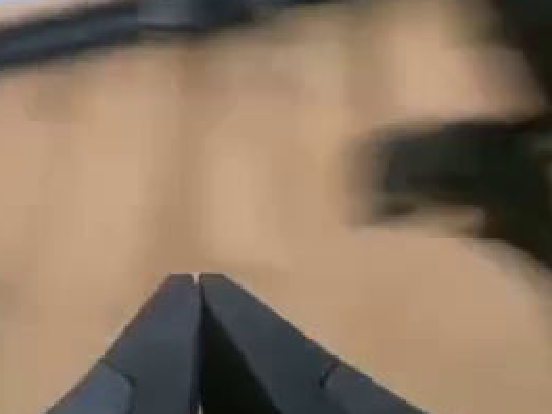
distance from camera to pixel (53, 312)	41.4 centimeters
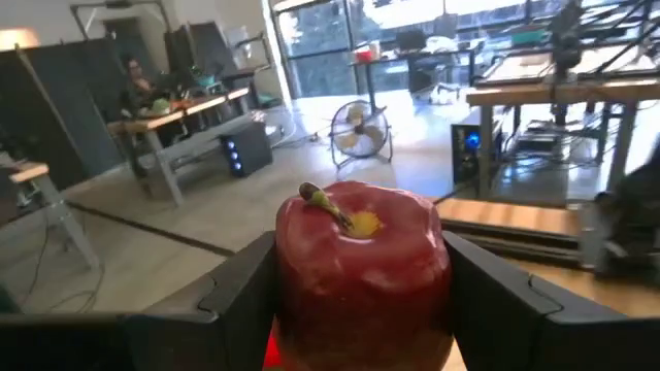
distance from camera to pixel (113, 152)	398.4 centimeters
